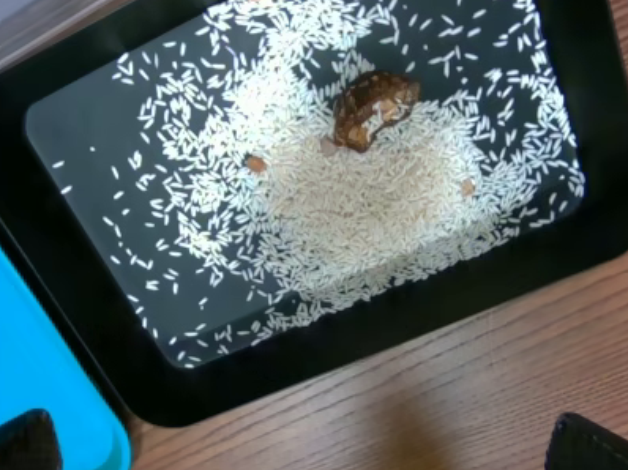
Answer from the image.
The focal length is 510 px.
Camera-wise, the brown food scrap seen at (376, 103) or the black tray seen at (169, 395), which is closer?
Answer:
the brown food scrap
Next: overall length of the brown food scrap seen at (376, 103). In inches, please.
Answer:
~1.6 in
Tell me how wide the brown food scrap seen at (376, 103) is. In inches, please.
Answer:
~1.0 in
